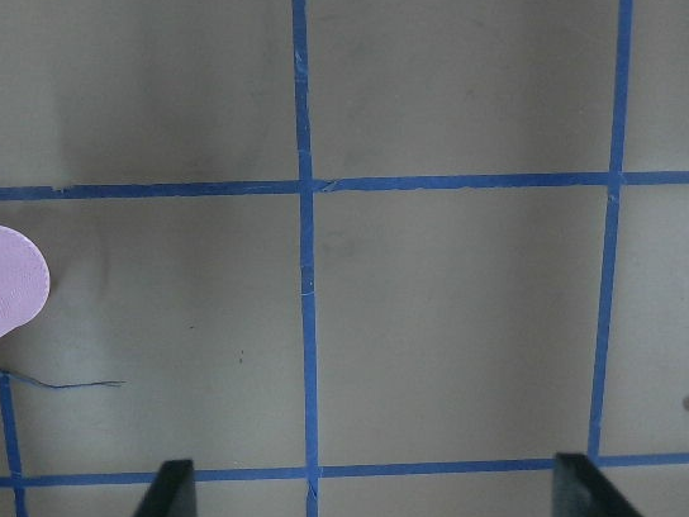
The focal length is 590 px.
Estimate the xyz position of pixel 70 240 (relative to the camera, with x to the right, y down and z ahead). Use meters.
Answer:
(-0.210, -0.014, 0.445)

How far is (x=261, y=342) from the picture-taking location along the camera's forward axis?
0.470m

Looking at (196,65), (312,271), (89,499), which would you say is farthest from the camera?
(89,499)

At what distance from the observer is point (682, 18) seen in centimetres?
43.6

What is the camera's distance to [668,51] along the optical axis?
44.1 cm

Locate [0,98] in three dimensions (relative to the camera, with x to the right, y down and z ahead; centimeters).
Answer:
(-25.1, -11.7, 42.1)

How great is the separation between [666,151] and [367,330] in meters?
0.267

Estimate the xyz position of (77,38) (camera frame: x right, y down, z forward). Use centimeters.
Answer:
(-19.1, -15.8, 41.6)

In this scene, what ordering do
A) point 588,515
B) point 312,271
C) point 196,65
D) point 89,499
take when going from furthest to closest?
point 89,499
point 312,271
point 196,65
point 588,515

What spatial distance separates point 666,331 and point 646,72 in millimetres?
205

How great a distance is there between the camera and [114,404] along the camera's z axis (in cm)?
47.4

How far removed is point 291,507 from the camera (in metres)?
0.501

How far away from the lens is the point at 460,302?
0.472 metres

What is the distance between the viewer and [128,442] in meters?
0.482

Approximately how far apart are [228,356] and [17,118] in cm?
23.8

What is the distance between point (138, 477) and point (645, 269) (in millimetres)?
446

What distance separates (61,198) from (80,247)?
0.130 feet

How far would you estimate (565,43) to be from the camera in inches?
17.14

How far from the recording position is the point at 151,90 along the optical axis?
0.426 meters

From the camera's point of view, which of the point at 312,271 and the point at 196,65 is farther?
the point at 312,271

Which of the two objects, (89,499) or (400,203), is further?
(89,499)

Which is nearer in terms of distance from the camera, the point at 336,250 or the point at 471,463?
the point at 336,250
